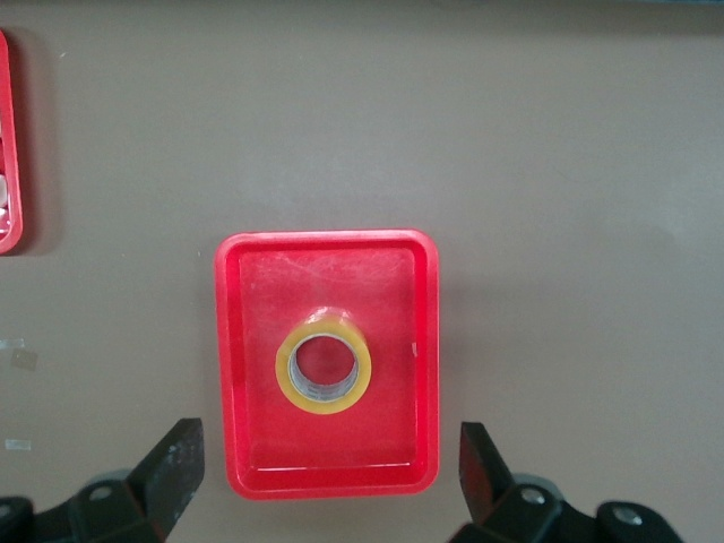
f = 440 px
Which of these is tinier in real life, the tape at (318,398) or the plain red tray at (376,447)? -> the tape
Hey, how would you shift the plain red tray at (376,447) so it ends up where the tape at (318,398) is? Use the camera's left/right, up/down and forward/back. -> 2.8 inches to the left; 3.1 inches up; 2.0 inches back
